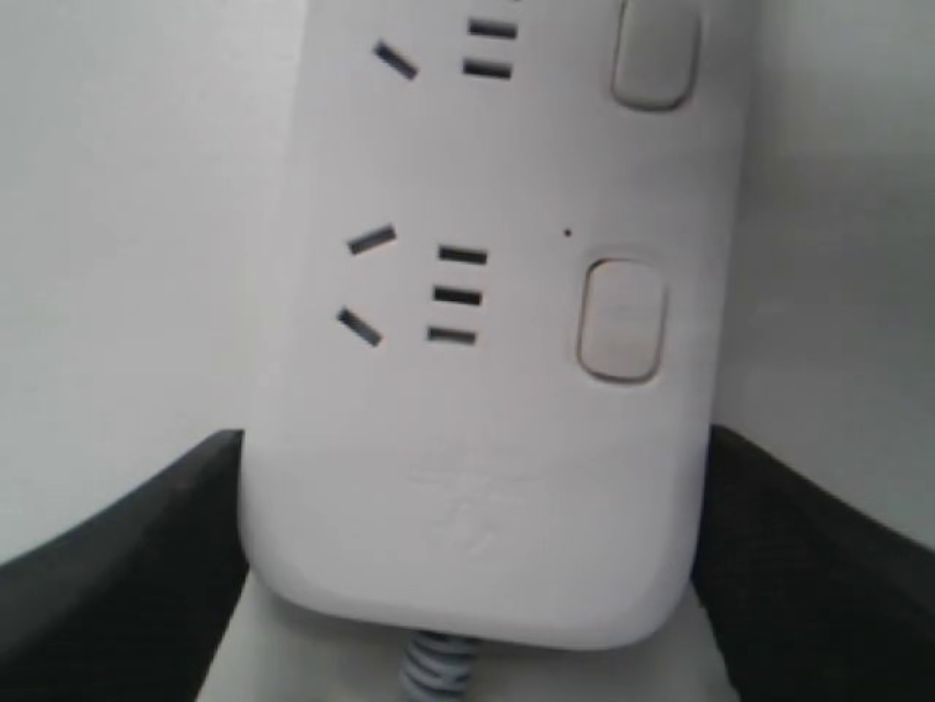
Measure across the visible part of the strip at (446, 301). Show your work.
Physical size: about 6.7 cm
Edge pixels: (288, 283), (719, 333)
Size in the image = sqrt((719 - 288)^2 + (333 - 283)^2) = 434 px
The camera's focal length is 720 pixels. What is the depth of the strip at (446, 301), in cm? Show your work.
Depth = focal length * physical size / size in the image = 720 * 6.7 / 434 = 11.1 cm
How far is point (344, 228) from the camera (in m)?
0.111
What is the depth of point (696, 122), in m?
0.114
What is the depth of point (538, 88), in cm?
11.3
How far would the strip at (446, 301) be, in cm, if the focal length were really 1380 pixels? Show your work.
Depth = focal length * physical size / size in the image = 1380 * 6.7 / 434 = 21.3 cm
